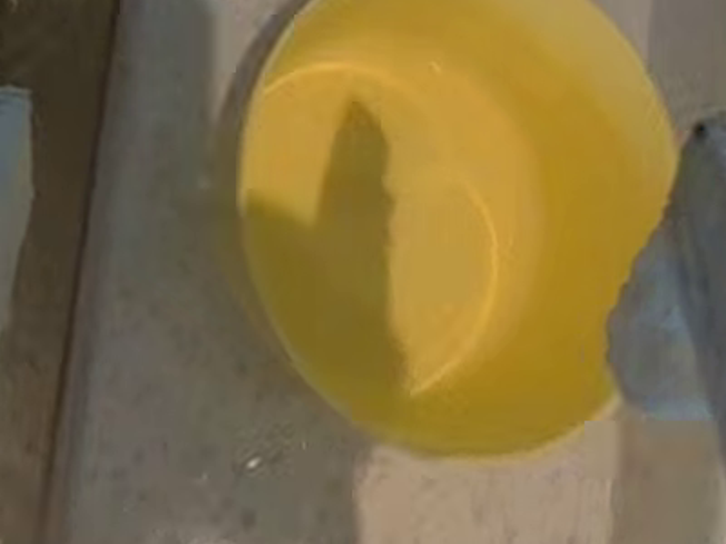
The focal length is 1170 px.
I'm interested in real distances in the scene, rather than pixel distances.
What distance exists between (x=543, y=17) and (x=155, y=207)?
0.119 meters

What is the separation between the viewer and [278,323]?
0.967 ft

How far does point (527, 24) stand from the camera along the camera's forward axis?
1.070ft

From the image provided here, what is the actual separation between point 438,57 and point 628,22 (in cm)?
8.0

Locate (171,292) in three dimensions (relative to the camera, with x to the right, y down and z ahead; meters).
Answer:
(-0.049, 0.005, 0.297)

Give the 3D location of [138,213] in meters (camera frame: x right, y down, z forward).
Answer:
(-0.058, -0.015, 0.295)

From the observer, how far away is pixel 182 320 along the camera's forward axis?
29.8cm

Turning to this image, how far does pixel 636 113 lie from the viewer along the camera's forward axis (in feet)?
1.089

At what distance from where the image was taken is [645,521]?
0.349m

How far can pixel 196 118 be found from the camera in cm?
30.4

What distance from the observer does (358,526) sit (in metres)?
0.315

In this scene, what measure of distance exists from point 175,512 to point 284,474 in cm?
3.1

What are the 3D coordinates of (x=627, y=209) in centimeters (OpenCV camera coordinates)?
(7.1, -1.8, 33.1)

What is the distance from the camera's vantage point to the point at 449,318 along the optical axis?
13.22 inches

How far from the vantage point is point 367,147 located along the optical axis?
329 mm
